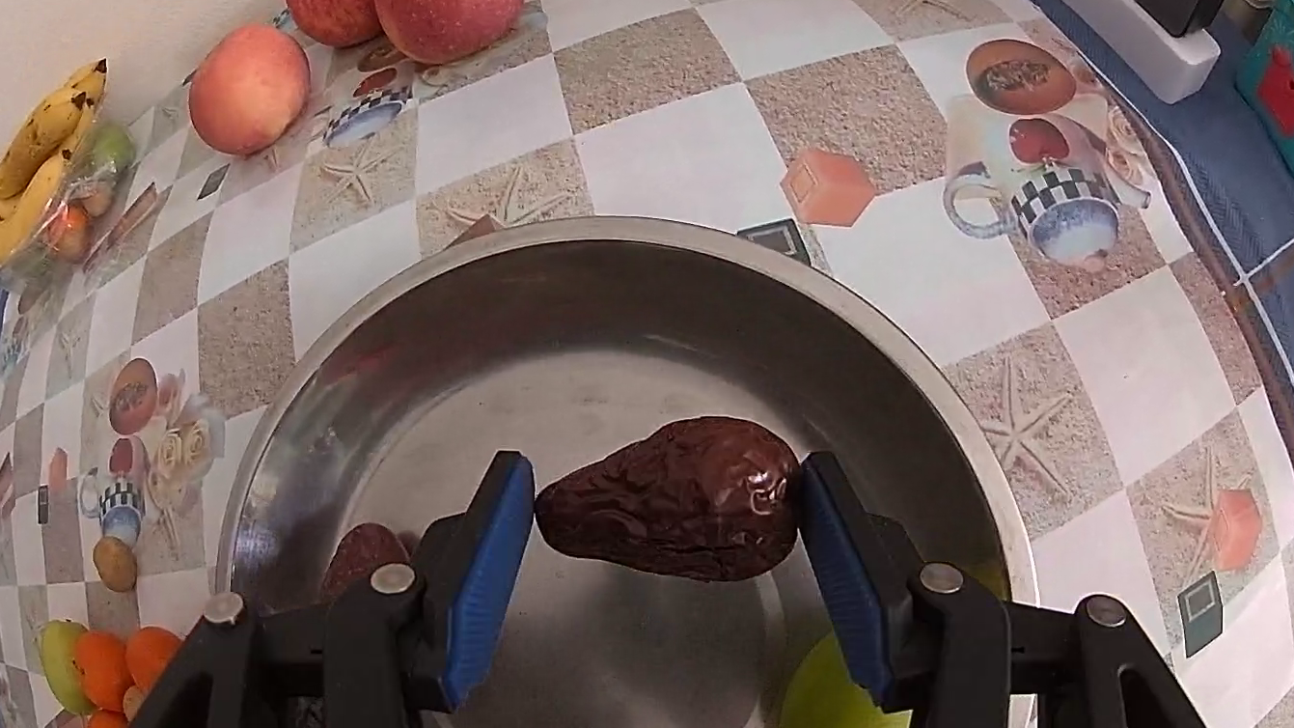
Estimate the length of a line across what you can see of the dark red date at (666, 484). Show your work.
Physical span ~ 3.0 cm
Edges: (665, 576), (668, 423)
Apparent span = sqrt((668 - 665)**2 + (576 - 423)**2) = 153 px
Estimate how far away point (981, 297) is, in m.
0.172
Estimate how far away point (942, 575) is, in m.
0.073
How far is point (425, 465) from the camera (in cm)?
17.9
